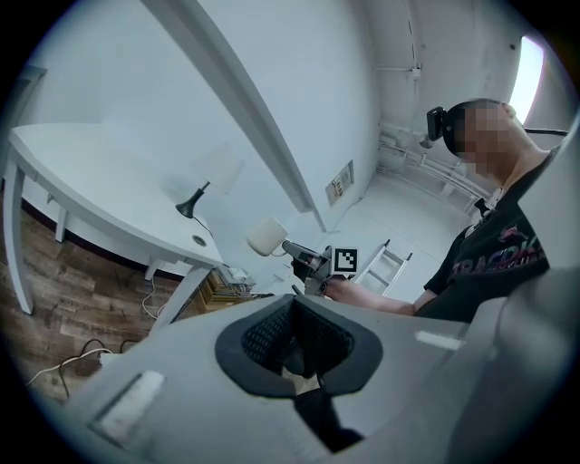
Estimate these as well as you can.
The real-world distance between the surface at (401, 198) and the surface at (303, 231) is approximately 1.80 m.
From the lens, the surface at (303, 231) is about 1.78 m away.
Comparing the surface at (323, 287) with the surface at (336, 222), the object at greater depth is the surface at (336, 222).
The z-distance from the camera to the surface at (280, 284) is 1.95 m.
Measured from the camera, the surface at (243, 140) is 0.80 m away.
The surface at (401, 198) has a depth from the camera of 1.94 m.
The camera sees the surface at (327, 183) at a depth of 1.43 m.
